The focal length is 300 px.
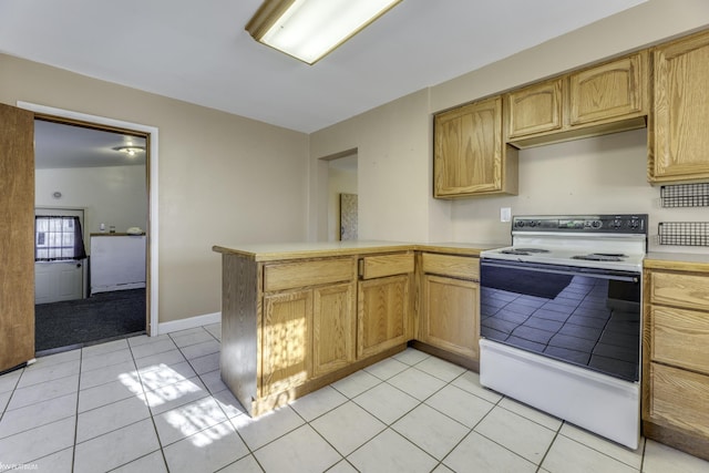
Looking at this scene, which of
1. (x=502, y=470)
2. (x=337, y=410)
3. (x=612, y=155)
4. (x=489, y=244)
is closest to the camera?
(x=502, y=470)

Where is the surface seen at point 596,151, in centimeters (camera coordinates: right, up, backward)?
(175, 62, -220)

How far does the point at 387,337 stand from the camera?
2.41 metres

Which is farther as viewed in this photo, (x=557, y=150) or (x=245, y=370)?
(x=557, y=150)

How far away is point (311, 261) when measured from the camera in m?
1.92

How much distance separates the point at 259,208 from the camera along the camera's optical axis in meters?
3.71

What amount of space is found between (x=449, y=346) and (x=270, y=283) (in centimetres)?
148

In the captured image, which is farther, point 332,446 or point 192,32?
point 192,32

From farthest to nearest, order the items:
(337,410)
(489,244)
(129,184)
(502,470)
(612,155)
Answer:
(129,184)
(489,244)
(612,155)
(337,410)
(502,470)

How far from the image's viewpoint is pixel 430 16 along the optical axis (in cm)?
186

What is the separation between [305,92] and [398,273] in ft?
6.29

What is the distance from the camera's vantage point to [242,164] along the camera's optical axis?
3.54m

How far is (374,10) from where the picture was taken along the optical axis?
1.65 m

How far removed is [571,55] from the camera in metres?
2.01

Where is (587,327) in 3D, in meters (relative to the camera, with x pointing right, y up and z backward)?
(1.24, -0.48, -1.62)

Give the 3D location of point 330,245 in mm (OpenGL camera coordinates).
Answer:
(-184, -69, -2354)

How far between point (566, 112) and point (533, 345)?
1.57 meters

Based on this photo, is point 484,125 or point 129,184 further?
point 129,184

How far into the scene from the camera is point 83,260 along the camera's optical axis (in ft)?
17.5

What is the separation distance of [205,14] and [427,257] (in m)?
2.23

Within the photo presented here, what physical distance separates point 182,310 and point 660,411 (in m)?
3.69

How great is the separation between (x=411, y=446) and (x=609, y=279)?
4.28ft

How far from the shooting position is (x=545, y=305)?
1736 mm
